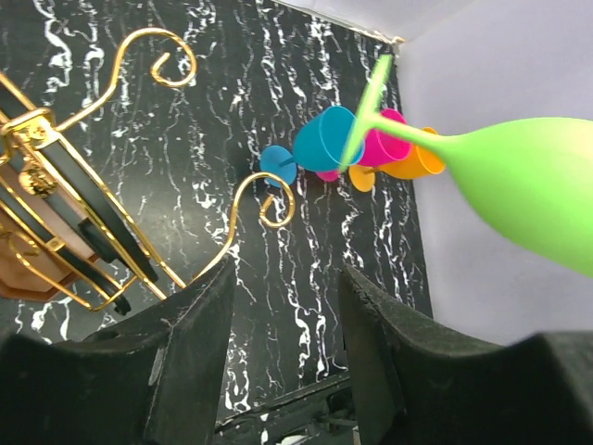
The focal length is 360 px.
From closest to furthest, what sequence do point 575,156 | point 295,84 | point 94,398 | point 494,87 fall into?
point 94,398 < point 575,156 < point 295,84 < point 494,87

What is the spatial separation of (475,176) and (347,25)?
0.729m

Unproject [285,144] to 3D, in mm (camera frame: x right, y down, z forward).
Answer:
(-7, -144, 649)

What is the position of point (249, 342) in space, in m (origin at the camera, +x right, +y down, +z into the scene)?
(-0.062, 0.181, 0.557)

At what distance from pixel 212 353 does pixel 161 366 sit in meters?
0.044

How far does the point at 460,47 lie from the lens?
2.640 ft

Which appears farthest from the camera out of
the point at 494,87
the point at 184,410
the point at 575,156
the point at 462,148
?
the point at 494,87

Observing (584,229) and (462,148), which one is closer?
(584,229)

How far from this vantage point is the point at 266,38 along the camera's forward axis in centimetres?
65.6

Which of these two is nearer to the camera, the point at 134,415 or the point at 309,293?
the point at 134,415

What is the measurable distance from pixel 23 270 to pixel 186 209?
20.8cm

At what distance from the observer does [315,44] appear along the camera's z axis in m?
0.728

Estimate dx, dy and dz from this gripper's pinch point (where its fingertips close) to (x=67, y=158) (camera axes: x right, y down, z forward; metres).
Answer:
(-0.116, -0.054, 0.041)

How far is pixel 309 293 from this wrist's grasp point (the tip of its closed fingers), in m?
0.499

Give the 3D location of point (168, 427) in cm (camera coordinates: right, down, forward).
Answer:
(-2.5, 4.1, 7.3)

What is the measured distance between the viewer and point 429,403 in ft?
0.183

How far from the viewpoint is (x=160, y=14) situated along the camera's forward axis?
54.2 cm

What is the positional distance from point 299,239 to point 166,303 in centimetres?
54.3

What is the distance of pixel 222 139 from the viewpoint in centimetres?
57.5

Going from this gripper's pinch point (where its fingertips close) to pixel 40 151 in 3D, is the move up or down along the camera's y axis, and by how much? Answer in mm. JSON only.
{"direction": "up", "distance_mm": 56}

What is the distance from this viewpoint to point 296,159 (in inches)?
21.52

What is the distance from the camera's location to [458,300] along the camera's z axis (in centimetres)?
81.8

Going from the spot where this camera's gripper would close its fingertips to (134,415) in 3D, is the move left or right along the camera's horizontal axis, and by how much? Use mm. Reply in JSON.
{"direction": "left", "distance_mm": 25}

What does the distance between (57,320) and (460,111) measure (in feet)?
2.759

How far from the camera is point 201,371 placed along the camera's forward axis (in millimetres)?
96

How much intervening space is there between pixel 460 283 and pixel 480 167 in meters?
0.695

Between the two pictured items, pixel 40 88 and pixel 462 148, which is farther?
pixel 40 88
